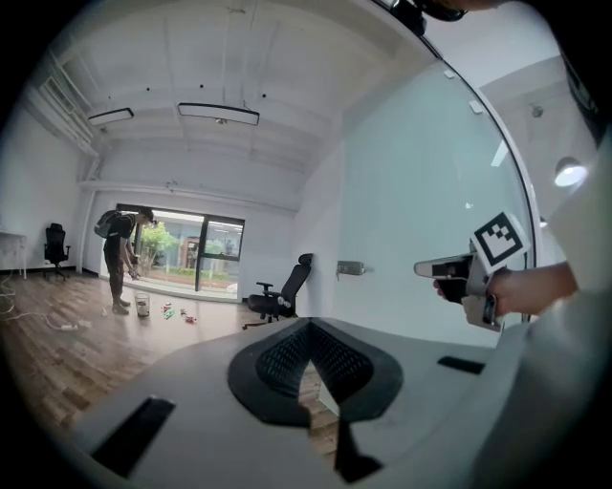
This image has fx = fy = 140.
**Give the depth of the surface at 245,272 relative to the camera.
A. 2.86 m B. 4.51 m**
A. 2.86 m

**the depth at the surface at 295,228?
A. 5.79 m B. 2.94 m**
B. 2.94 m

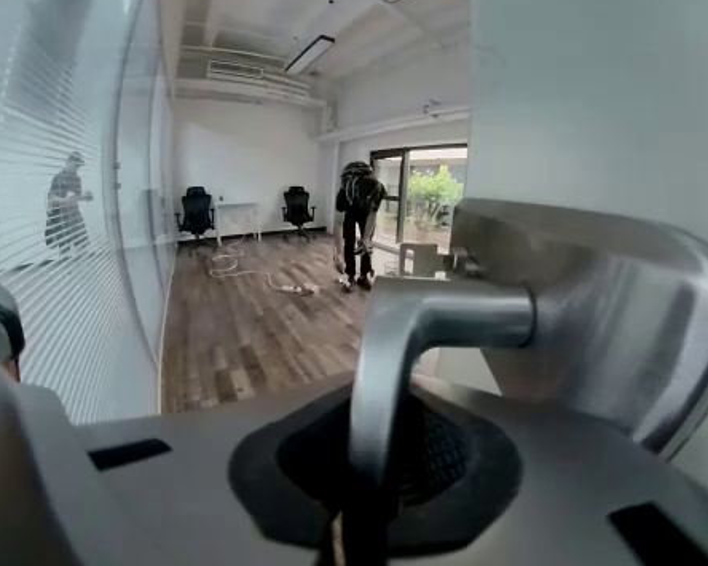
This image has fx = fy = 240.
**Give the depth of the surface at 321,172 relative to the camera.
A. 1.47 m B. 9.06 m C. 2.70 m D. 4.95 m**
D. 4.95 m

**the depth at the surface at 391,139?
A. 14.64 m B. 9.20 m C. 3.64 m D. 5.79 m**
C. 3.64 m

